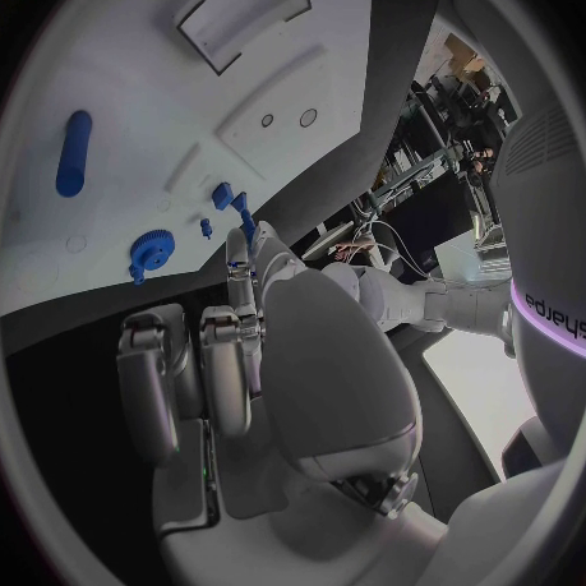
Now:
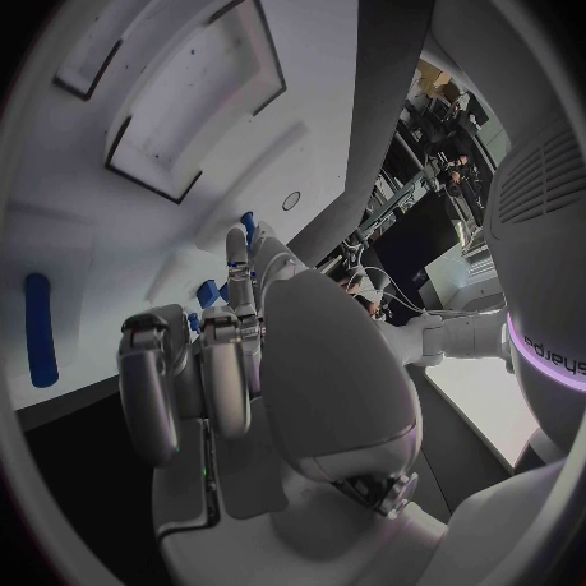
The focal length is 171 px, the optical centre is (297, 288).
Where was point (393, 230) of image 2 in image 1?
[408, 203]
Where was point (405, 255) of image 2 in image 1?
[417, 232]
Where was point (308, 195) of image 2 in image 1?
[324, 117]
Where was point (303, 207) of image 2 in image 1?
[319, 130]
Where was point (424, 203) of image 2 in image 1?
[442, 184]
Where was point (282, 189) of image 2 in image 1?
[301, 104]
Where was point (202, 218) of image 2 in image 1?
[229, 110]
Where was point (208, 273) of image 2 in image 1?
[226, 175]
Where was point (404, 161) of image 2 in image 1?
[426, 137]
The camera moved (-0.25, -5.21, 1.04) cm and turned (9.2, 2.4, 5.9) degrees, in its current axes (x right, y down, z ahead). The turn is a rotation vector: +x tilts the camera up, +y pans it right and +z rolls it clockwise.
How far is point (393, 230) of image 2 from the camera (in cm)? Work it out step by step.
Same point in image 1: (408, 203)
Lens distortion: too large to triangulate
Estimated depth ~ 118.9 cm
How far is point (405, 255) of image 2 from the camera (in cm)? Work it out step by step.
Same point in image 1: (417, 232)
Lens distortion: too large to triangulate
Estimated depth ~ 120.5 cm
